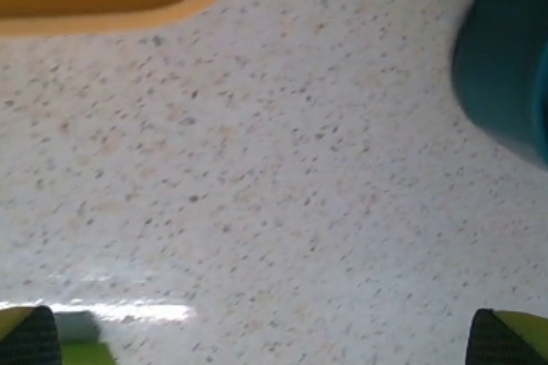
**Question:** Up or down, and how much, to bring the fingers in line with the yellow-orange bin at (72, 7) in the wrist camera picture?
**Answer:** Up: 2.1 centimetres.

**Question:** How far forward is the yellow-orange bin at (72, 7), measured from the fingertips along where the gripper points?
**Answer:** 11.0 centimetres.

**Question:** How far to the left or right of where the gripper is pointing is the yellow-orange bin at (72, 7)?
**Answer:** Left: 5.9 centimetres.

